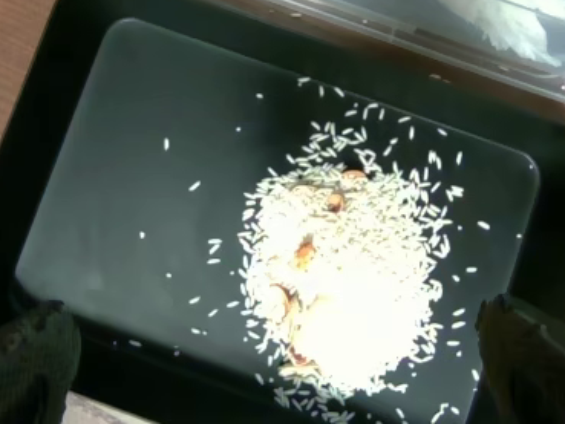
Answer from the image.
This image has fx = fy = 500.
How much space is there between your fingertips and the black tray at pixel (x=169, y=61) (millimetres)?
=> ~198 mm
